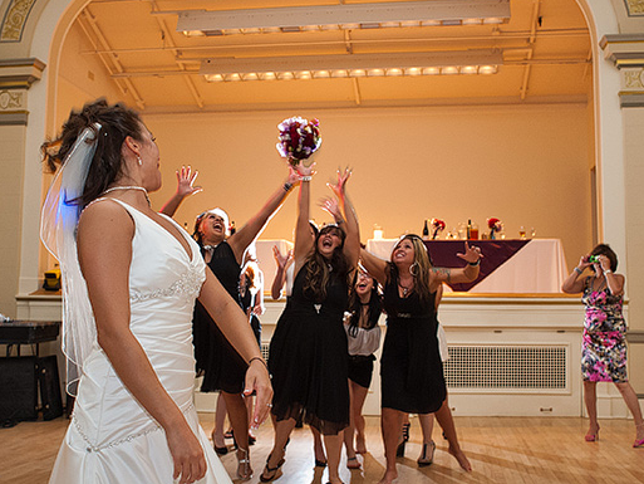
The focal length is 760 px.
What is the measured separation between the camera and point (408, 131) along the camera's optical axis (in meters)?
12.8

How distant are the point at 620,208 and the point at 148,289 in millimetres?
6918

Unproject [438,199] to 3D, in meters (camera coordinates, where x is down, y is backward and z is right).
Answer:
(-0.71, -12.62, 1.93)

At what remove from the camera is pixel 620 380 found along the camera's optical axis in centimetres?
603

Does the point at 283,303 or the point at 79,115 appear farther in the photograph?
the point at 283,303

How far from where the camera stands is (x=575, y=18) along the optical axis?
10.8 meters

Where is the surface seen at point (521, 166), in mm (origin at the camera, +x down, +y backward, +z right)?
(-1231, -12456, 3260)

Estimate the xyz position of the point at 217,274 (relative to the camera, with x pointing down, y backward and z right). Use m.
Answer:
(0.19, -4.58, -0.62)

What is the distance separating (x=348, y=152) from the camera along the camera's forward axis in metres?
12.9

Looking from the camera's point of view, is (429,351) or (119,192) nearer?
(119,192)

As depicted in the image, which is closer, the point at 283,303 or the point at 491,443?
the point at 491,443

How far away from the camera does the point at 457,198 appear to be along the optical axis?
41.3ft

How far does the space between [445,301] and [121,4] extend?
671cm

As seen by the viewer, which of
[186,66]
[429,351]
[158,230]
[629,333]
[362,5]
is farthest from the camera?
[186,66]

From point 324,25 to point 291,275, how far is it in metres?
5.90

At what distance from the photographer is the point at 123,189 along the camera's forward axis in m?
1.84

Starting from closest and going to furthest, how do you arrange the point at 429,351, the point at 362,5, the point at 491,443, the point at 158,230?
the point at 158,230 < the point at 429,351 < the point at 491,443 < the point at 362,5

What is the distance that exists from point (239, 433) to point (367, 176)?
8392 mm

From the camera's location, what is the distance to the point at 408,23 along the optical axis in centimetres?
947

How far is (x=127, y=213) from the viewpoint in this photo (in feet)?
5.67

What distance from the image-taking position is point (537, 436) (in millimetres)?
6402

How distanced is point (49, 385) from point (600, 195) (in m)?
5.79

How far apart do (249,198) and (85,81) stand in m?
3.20
